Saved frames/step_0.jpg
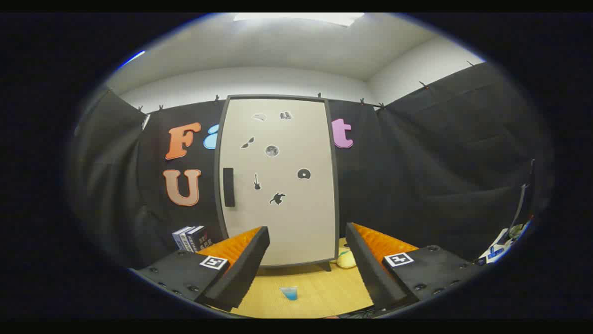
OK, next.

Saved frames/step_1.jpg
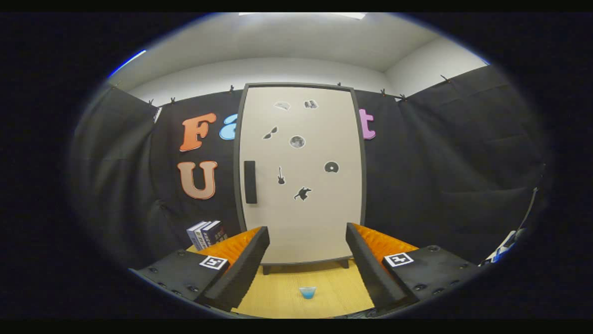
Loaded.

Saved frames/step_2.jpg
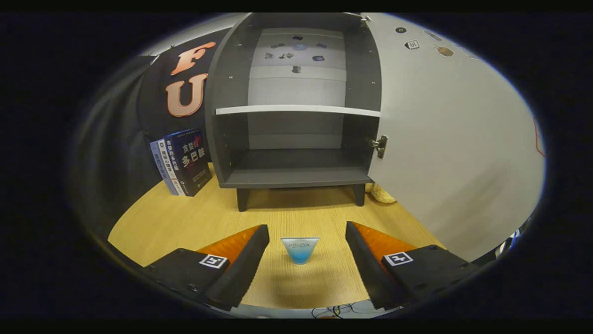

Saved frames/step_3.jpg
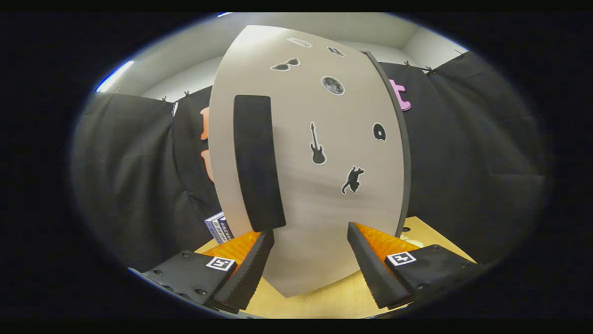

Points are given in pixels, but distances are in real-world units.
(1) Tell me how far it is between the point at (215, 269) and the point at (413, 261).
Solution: 110 mm.
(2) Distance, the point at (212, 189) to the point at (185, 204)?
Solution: 261 mm.
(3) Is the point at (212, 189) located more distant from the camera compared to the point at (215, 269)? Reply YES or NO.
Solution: YES.
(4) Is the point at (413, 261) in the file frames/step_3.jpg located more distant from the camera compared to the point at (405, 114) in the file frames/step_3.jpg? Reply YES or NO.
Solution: NO.
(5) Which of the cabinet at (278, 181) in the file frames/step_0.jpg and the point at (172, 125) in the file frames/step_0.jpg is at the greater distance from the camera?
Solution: The point at (172, 125) in the file frames/step_0.jpg.
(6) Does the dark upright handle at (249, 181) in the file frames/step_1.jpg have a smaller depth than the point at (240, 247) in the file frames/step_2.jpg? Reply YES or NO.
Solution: NO.
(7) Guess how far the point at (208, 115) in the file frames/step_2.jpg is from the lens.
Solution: 239 mm.
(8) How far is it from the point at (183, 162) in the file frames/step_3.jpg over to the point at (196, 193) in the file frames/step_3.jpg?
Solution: 287 mm.
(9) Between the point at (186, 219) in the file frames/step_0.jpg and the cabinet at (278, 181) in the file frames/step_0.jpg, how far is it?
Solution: 823 mm.
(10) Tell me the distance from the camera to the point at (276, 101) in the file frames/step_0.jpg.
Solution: 555 mm.
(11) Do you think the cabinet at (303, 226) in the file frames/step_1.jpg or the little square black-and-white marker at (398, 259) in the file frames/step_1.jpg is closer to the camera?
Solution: The little square black-and-white marker.
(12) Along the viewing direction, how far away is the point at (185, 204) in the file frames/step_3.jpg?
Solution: 966 mm.
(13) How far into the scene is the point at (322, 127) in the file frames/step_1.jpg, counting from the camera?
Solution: 491 mm.
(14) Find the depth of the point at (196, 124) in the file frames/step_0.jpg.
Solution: 1016 mm.
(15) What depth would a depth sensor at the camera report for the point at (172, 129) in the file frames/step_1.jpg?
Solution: 960 mm.
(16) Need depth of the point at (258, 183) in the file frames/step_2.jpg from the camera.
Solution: 315 mm.
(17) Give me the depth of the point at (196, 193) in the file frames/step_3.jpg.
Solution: 1041 mm.
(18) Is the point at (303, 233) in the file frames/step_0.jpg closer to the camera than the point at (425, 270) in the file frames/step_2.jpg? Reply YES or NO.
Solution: NO.
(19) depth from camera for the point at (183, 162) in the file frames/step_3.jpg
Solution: 1026 mm.
